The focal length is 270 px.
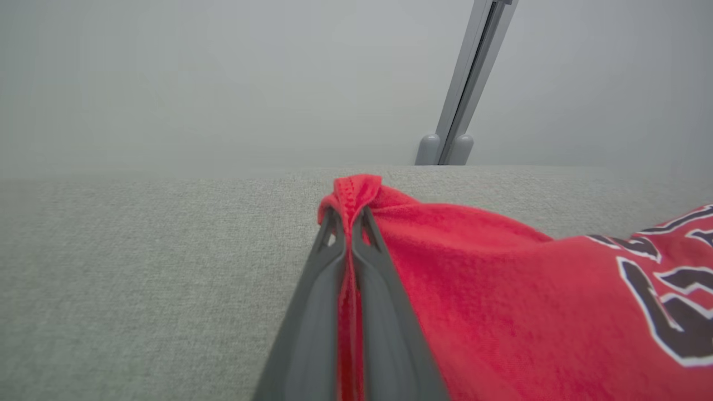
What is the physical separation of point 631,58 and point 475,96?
0.279 meters

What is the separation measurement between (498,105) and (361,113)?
0.857 ft

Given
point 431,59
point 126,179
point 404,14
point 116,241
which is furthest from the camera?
point 431,59

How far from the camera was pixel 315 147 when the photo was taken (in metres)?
0.548

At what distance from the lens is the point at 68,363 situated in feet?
0.403

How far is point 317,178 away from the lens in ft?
0.840

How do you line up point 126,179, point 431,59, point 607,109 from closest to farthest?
point 126,179
point 431,59
point 607,109

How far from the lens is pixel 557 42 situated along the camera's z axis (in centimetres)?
43.8

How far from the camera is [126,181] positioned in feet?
0.795

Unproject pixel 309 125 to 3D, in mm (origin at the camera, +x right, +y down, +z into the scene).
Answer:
(-88, -125, 517)

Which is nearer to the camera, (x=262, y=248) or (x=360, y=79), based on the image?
(x=262, y=248)

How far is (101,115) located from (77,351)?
1.752ft

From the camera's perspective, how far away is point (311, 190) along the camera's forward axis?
0.239 meters

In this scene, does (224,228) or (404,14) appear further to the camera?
(404,14)

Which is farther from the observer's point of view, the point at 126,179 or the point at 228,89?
the point at 228,89

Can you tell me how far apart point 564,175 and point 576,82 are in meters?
0.340

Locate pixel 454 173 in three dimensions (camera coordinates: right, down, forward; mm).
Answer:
(98, -18, 271)

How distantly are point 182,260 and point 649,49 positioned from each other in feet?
2.438

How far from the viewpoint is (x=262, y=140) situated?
0.532m

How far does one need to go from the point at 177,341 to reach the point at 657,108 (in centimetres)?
84.2

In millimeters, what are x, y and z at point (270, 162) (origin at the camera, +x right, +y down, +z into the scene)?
(-175, -60, 565)

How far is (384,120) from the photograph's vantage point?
1.694 ft

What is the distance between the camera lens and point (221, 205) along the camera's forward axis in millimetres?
219
